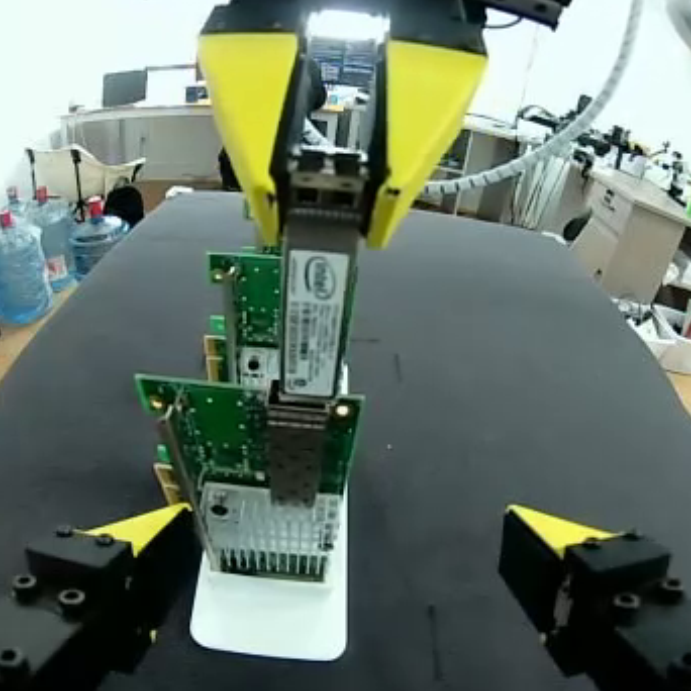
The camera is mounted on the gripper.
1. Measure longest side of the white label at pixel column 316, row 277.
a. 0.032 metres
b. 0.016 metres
a.
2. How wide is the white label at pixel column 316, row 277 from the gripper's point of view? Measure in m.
0.013 metres.
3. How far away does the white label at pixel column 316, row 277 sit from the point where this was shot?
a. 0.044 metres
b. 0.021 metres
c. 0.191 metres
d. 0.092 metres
d.
